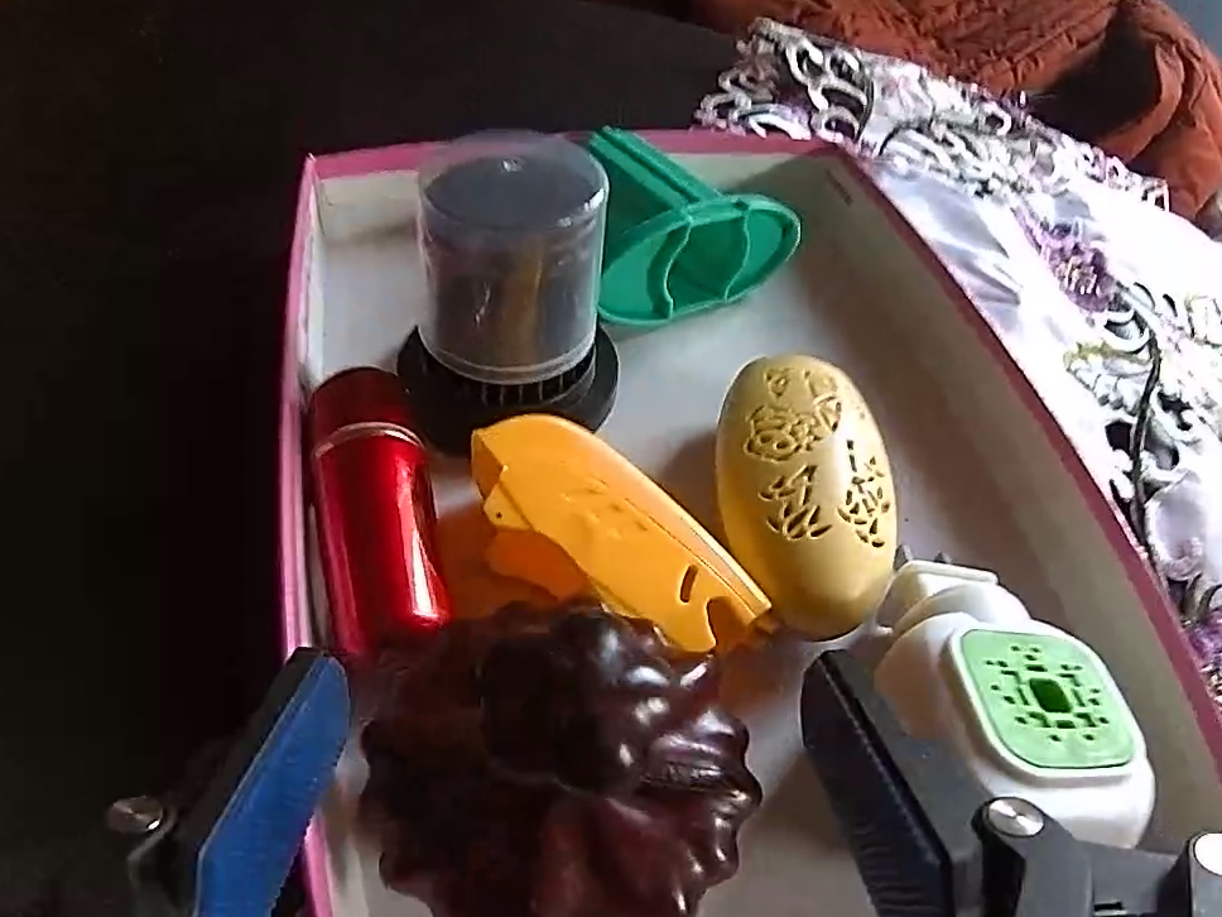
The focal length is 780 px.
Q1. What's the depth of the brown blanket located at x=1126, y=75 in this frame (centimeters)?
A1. ~51 centimeters.

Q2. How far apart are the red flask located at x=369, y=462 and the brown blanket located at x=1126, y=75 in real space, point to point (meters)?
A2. ~0.73 meters.

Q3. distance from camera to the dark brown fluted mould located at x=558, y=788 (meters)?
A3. ~0.10 meters.

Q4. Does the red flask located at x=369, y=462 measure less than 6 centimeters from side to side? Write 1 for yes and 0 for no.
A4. 1

